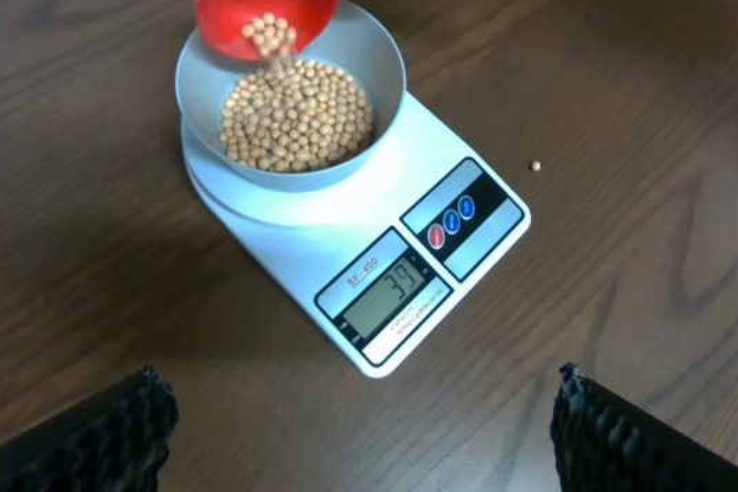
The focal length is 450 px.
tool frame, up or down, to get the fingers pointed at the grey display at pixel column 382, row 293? You'd move down.
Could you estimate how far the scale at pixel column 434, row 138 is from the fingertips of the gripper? Looks like 0.24m.
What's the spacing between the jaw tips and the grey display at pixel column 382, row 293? My estimate: 0.17m.
